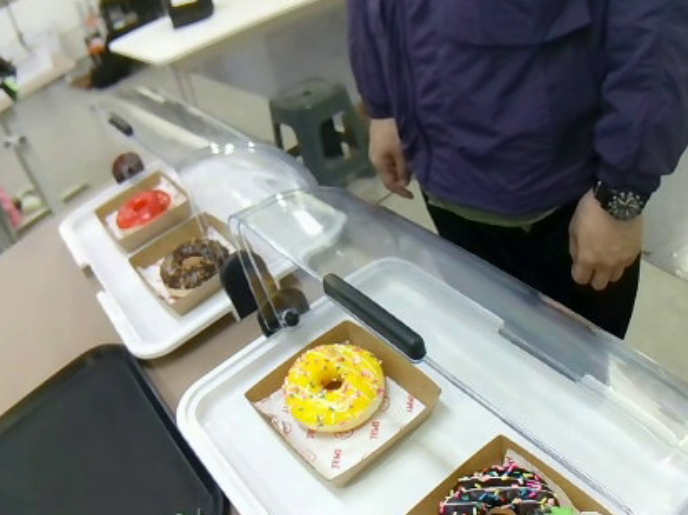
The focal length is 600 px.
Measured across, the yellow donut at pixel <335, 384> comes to 9 cm.
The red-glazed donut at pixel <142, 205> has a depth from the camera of 86 cm.
